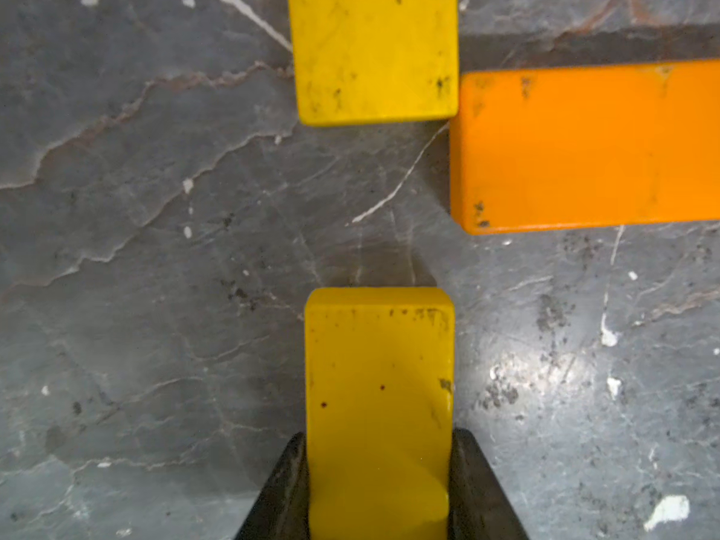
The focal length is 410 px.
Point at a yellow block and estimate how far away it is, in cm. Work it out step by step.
Pixel: (381, 334)
Edge pixels: (307, 450), (449, 450)
Apparent span = 449 - 307 = 142 px
True span: about 2.6 cm
Depth = focal length * true span / apparent span = 410 * 2.6 / 142 = 7.5 cm
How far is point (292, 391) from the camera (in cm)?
9.8
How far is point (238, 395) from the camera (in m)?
0.098
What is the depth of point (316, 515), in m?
0.076
